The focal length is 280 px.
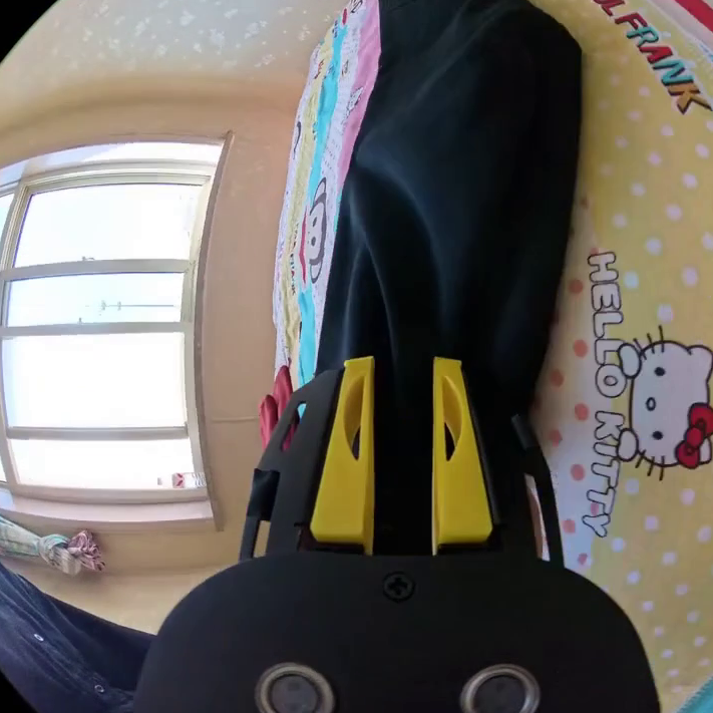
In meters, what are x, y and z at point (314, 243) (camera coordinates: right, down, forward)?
(-0.087, -0.223, 0.528)

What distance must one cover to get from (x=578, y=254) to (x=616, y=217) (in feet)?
0.088

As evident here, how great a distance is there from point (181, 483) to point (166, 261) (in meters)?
1.231

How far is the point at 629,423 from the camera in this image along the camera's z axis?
0.078 m

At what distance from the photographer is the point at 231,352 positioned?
1301 mm

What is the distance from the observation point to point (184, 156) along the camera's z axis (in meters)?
1.188

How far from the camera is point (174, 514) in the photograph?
1256 millimetres

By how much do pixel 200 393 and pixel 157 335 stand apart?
45.1cm

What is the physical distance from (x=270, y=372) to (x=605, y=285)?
1.398 m

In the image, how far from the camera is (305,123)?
0.716 metres

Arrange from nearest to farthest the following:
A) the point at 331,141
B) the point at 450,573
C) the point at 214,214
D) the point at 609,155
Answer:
the point at 450,573
the point at 609,155
the point at 331,141
the point at 214,214

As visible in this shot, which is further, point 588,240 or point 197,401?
point 197,401

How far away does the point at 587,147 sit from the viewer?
8.4 centimetres

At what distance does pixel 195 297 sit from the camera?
4.033ft

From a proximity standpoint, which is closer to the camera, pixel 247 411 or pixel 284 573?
pixel 284 573

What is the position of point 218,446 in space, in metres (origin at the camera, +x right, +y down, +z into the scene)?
(-0.718, 0.447, 1.297)

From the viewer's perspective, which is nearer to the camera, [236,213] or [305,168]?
[305,168]

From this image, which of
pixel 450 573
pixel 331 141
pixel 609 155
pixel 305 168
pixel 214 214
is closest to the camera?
pixel 450 573

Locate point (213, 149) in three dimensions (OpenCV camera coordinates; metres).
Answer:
(-0.822, -1.117, 1.188)

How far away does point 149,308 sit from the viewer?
133.0 cm

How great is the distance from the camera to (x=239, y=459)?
1.335 metres

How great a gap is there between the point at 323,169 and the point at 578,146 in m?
0.524

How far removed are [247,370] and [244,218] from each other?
766mm
